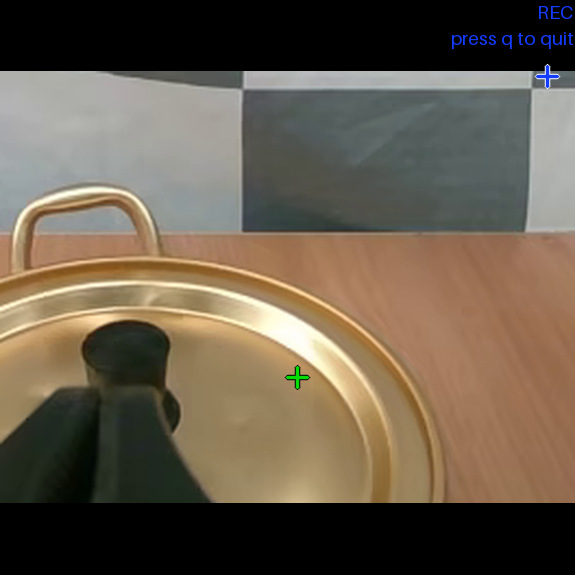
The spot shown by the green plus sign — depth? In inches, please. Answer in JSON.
{"value_in": 10.6}
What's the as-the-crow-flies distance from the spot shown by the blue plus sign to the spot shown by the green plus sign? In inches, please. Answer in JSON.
{"value_in": 10.8}
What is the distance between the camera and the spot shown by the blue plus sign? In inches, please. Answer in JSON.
{"value_in": 18.1}
